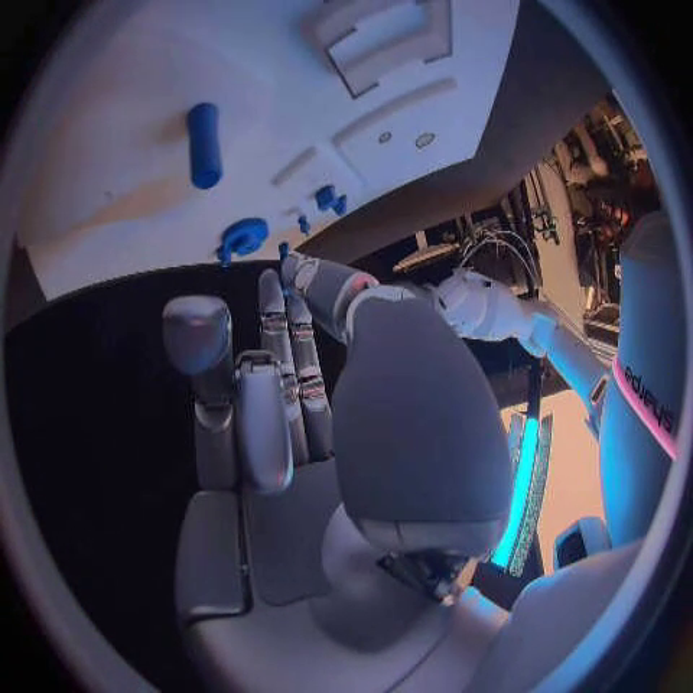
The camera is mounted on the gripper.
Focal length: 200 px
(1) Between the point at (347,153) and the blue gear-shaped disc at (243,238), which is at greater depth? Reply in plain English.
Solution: Looks like the blue gear-shaped disc at (243,238).
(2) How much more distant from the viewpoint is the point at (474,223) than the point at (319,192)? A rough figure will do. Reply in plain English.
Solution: 0.79 meters farther.
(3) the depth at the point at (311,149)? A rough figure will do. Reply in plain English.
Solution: It's roughly 0.13 meters from the lens.
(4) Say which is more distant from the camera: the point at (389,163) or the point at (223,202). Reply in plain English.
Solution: My answer is the point at (389,163).
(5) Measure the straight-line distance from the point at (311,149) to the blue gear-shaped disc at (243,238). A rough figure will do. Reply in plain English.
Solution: Straight line: 0.12 meters.
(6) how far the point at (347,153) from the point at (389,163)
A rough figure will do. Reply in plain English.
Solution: They're about 0.06 meters apart.
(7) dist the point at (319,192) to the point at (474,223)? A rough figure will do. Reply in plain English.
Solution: About 1.28 meters, straight-line.
